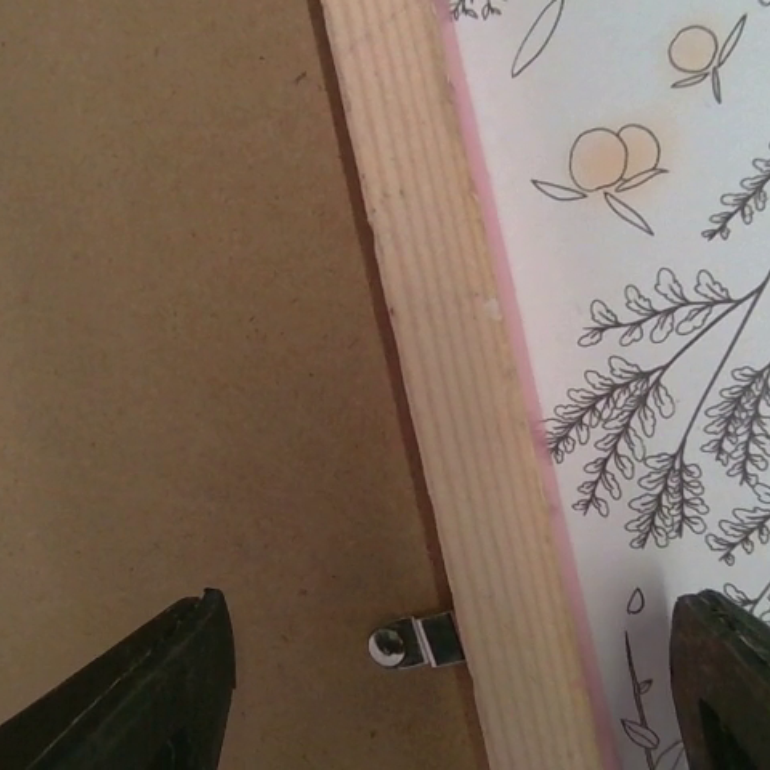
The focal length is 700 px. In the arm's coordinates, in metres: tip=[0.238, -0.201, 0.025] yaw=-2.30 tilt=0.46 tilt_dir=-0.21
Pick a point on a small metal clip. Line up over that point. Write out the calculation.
Small metal clip: at (416, 642)
Spot straight below the gripper: (460, 616)
Error right in the picture ~ -0.007 m
Error up in the picture ~ -0.007 m
Picture right, in the arm's axes = (cos(yaw), sin(yaw)) = (cos(-2.30), sin(-2.30)) = (-0.666, -0.746)
Picture up, in the arm's axes = (-sin(yaw), cos(yaw)) = (0.746, -0.666)
Move = error right * picture right + error up * picture up = -0.007 * (-0.666, -0.746) + (-0.007) * (0.746, -0.666) = (-0.001, 0.010) m
New position = tip + move = (0.238, -0.201) + (-0.001, 0.010) = (0.237, -0.191) m
Distance to move = sqrt((-0.001)**2 + 0.010**2) = 0.010 m
Already lined up (within 0.02 m)? 0.010 < 0.02, so yes
